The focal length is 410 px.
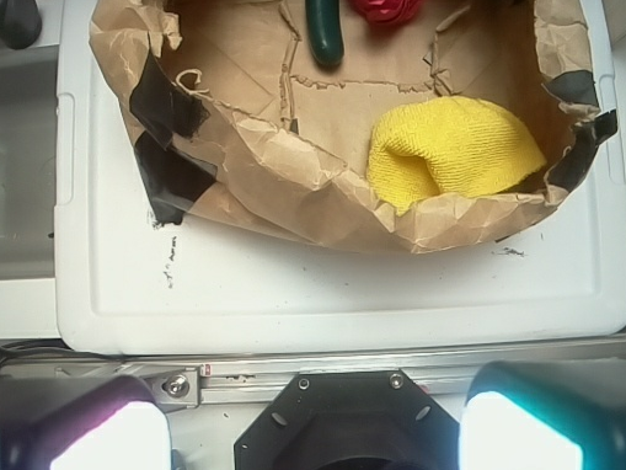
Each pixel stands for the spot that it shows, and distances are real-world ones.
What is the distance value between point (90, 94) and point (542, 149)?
0.318 m

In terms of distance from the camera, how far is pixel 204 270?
0.933ft

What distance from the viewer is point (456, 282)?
27.9 cm

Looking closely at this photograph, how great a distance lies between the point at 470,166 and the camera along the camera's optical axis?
0.782ft

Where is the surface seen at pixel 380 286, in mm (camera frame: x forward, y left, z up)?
(280, -47, -35)

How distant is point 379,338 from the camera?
0.276m

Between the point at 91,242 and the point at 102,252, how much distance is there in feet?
0.038

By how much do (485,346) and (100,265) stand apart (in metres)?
0.280

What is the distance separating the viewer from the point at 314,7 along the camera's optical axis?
0.954 feet

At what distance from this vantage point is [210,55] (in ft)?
0.984

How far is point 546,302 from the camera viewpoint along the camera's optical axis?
0.277 metres

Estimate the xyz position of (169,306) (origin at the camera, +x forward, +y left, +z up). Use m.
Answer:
(0.282, 0.102, -0.051)

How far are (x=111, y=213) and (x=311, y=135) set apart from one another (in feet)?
0.512

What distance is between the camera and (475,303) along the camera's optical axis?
279 mm

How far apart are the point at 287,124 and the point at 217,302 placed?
0.135m

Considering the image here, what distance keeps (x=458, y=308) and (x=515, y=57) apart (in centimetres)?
17.5

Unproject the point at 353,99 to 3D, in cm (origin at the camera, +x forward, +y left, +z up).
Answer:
(29.8, -2.9, 9.8)

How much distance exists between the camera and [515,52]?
27.5 centimetres
